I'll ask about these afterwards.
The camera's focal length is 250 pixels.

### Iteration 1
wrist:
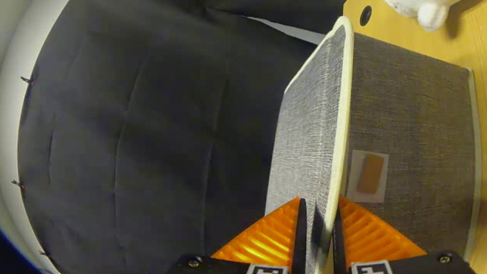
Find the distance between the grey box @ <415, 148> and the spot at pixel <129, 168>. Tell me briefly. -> Best guess: 106.8 cm.
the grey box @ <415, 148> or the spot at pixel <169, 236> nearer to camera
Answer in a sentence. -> The grey box @ <415, 148> is closest.

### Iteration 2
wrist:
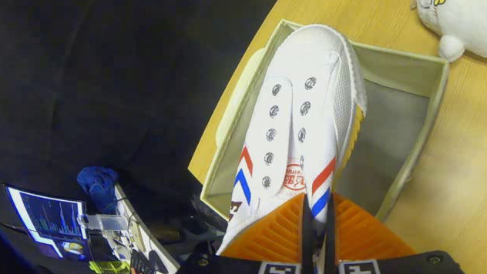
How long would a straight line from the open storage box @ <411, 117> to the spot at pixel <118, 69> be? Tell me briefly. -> Best guess: 88.5 cm.
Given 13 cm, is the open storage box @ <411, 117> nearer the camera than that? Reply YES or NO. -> NO
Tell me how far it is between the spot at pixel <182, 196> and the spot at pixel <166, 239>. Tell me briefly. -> Around 51.1 cm.

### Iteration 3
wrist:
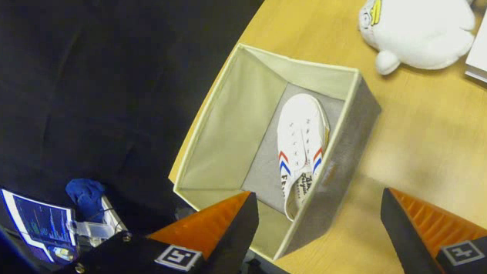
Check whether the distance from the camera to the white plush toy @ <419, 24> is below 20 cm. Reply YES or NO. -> NO
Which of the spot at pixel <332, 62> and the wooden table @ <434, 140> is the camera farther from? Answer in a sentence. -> The spot at pixel <332, 62> is the farther one.
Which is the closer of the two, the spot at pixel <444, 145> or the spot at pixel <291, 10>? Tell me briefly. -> Looks like the spot at pixel <444, 145>.

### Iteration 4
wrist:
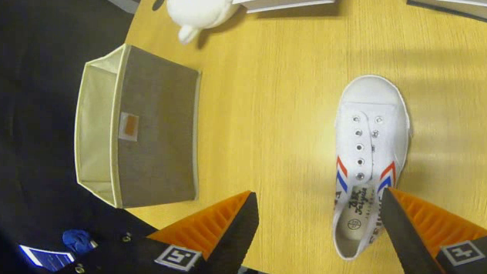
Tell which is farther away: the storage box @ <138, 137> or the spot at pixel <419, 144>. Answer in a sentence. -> It would be the storage box @ <138, 137>.
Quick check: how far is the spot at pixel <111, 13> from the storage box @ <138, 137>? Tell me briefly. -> Around 104.3 cm.

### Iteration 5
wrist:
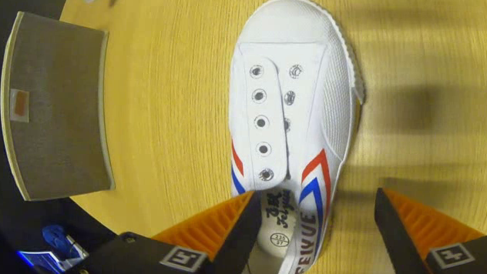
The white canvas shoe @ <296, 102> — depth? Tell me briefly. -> Looks like 14.4 cm.

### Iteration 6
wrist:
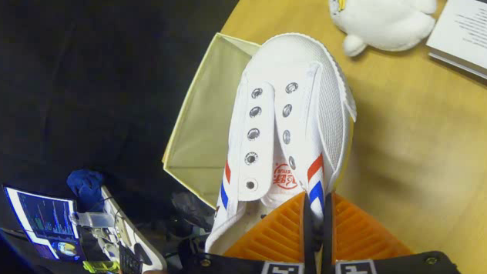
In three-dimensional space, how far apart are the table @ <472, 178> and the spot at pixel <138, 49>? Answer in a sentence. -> The distance is about 113.9 cm.
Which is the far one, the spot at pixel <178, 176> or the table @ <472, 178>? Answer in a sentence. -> My answer is the spot at pixel <178, 176>.
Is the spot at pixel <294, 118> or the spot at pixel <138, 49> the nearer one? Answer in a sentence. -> The spot at pixel <294, 118> sits closer.
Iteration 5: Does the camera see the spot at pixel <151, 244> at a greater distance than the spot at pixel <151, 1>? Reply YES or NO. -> NO
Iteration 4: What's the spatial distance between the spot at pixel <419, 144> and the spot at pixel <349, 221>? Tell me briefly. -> Looks like 14.0 cm.
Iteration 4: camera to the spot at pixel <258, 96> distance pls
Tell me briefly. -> Around 39.9 cm.
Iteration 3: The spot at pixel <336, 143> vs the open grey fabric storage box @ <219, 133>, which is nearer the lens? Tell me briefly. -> Should be the spot at pixel <336, 143>.
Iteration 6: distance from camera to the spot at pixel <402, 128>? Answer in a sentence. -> The camera is 35.2 cm from the spot at pixel <402, 128>.
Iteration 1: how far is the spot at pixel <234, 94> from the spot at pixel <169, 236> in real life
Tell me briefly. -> About 76.5 cm, straight-line.
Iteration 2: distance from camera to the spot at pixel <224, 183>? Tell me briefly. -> About 33.2 cm from the camera.
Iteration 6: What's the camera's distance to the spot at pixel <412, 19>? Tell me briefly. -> 26.8 cm or so.
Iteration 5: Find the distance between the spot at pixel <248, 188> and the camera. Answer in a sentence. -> I'd estimate 16.5 cm.
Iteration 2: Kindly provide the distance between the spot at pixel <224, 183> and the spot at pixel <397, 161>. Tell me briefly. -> About 24.3 cm, straight-line.
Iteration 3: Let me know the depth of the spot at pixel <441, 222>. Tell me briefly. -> Depth: 8.7 cm.
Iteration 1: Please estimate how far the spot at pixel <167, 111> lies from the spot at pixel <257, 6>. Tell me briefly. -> approx 63.2 cm
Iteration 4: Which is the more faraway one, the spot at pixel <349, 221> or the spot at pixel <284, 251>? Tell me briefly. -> Probably the spot at pixel <284, 251>.
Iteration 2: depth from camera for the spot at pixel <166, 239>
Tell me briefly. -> About 157.1 cm from the camera.
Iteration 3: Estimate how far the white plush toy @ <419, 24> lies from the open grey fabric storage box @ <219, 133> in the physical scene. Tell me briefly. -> Just about 35.0 cm.
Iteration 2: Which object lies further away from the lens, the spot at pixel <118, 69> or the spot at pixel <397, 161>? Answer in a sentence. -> The spot at pixel <118, 69> is further away.
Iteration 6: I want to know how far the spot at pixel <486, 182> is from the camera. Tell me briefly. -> Looks like 25.4 cm.
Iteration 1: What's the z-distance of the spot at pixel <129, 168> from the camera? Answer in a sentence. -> It's roughly 101.1 cm from the lens.
